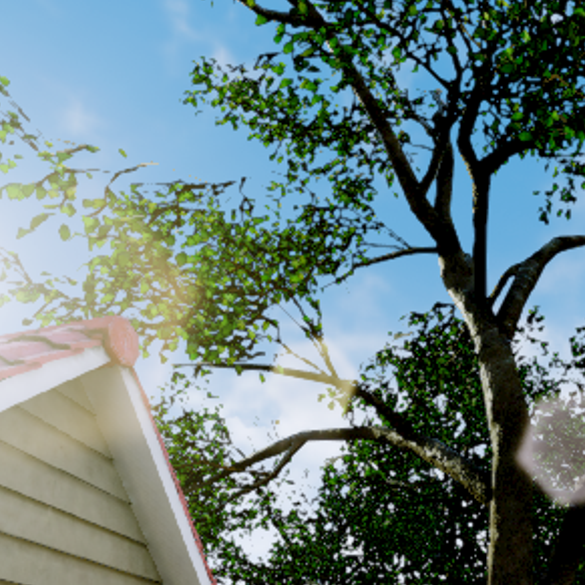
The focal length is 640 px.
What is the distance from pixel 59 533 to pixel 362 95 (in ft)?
19.6

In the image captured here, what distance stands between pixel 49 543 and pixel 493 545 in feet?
10.4

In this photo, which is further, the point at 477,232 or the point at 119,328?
the point at 477,232

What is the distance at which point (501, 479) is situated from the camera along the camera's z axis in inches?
198

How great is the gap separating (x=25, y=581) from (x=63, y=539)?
0.40 meters

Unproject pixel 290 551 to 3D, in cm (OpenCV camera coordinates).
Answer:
(-4, 704, 1683)

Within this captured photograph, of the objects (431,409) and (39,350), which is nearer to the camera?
(39,350)

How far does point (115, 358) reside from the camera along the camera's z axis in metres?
4.67

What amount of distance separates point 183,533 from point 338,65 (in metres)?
3.91

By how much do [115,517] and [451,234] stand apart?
490 centimetres

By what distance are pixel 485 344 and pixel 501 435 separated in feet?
3.37

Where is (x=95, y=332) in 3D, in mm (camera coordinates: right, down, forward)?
(-1252, 320, 4675)

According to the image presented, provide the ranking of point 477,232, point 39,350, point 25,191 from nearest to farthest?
point 39,350, point 25,191, point 477,232

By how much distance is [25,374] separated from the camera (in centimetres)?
388

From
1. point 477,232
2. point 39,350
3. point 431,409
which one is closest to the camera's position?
point 39,350

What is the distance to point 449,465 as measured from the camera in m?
5.97

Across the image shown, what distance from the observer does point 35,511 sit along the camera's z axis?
409 cm

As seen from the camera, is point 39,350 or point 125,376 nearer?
point 39,350

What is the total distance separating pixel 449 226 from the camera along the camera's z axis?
7.79 m

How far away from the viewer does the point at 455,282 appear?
7087 millimetres

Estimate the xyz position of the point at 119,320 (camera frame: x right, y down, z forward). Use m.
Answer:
(-1.12, 0.24, 4.78)

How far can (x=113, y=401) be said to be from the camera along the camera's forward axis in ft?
15.8

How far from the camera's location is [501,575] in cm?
457
